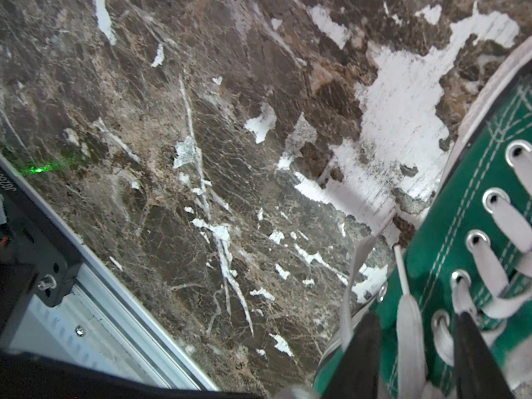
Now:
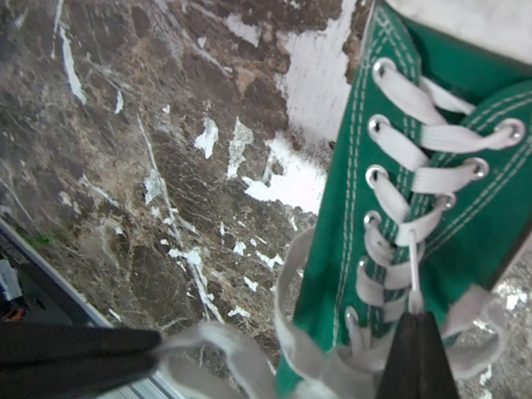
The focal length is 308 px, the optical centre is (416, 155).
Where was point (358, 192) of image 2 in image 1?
[452, 248]
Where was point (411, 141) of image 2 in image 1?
[529, 224]
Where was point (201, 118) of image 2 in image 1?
[258, 101]
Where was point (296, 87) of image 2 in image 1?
[378, 102]
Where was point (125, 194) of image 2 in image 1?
[150, 151]
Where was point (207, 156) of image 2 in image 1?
[257, 140]
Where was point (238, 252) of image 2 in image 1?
[274, 240]
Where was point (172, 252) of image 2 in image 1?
[197, 221]
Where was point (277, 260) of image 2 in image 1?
[316, 257]
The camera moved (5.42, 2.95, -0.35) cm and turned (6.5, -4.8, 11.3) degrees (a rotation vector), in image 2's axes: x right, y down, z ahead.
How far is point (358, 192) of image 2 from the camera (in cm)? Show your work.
In image 1: (452, 248)
Lens distortion: small, but non-square pixels can throw off triangulation
Depth by eye ≈ 11.8 cm
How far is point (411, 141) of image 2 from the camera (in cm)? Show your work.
In image 1: (529, 224)
Lens distortion: small
Without the rotation = (529, 224) rotated by (-6.5, 4.8, -11.3) degrees = (579, 237)
Parallax in x = 579 - 411 = 168 px
Pixels from centre = 579 - 416 = 163 px
Depth = (focal length · move right - pixels from centre · move ahead) / parallax = (308 · 5.42 - 163 · (-0.35)) / 168 = (1669.36 - (-57.05)) / 168 = 1726.41 / 168 = 10.3 cm
